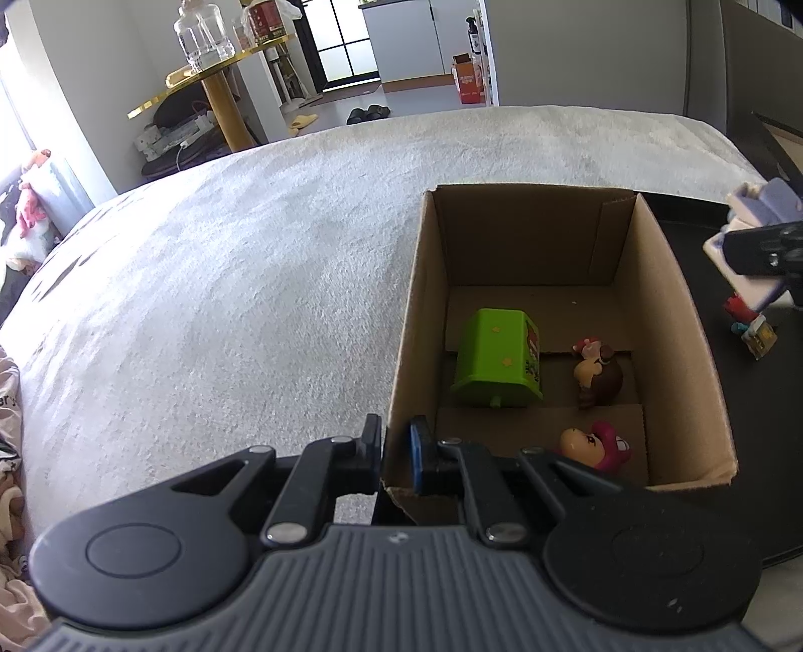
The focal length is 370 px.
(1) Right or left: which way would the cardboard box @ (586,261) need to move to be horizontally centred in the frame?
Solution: left
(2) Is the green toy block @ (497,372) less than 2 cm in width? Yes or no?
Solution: No
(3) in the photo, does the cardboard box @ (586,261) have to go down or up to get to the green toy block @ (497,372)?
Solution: down
